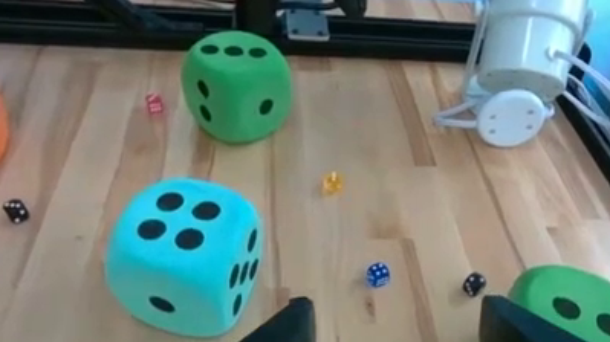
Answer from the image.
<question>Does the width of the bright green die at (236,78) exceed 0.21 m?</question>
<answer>No.</answer>
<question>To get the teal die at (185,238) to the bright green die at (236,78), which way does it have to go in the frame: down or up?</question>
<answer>up</answer>
